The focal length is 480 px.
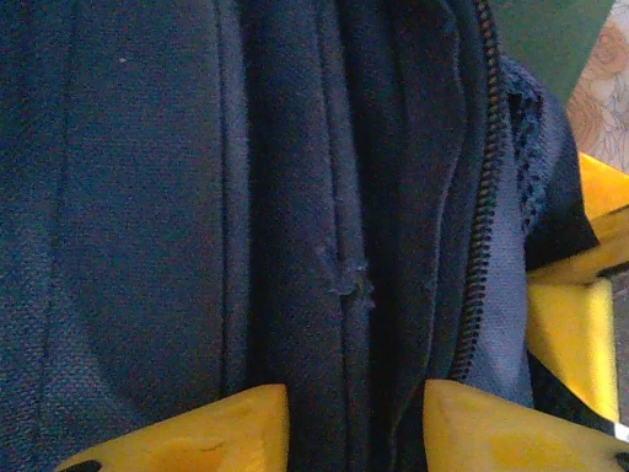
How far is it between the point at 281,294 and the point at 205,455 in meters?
0.033

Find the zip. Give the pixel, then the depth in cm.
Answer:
(492, 159), 8.4 cm

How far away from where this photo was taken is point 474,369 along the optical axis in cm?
8.7

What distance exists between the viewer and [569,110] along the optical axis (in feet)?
0.619

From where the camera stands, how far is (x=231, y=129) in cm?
9.1

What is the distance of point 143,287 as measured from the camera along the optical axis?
0.090 metres

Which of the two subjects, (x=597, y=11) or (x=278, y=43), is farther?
(x=597, y=11)

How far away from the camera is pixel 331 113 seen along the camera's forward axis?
0.315 feet

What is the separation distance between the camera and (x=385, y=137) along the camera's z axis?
10.1cm

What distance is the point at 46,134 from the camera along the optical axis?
0.287 feet

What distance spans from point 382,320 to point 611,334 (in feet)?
0.156

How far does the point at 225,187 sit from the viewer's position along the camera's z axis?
0.091 meters

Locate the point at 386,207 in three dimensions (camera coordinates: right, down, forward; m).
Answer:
(0.015, -0.006, 0.099)

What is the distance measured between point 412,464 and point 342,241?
0.044m

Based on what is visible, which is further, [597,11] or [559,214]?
[597,11]

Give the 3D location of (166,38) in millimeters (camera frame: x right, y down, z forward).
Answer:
(-28, -37, 91)
